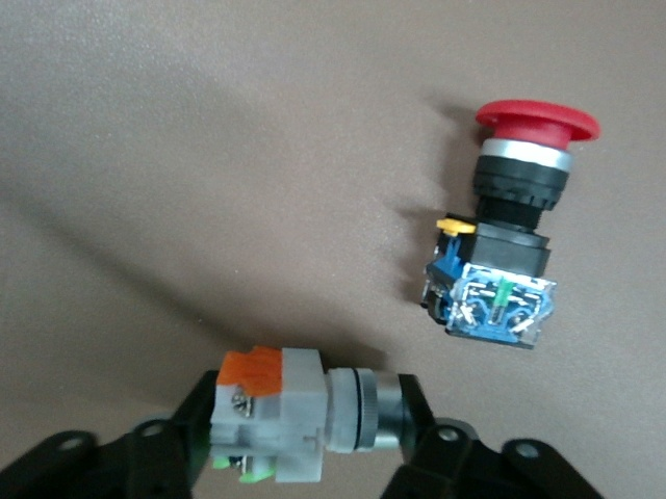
- Of the two, the spot at pixel (187, 206) and the white-grey green button at (297, 417), which is closest to the camera?
- the white-grey green button at (297, 417)
- Of the two, the spot at pixel (381, 294) and the spot at pixel (518, 230), which is closest to the camera?
- the spot at pixel (518, 230)
